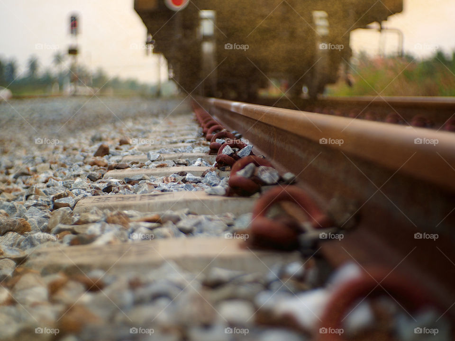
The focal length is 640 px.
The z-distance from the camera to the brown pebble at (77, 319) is 681 mm.
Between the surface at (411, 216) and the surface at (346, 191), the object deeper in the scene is the surface at (346, 191).
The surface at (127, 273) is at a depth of 757 mm.
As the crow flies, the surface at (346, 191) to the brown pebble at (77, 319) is 379 mm.
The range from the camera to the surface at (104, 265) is 770 mm.
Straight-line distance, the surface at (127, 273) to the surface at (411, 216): 333 mm.
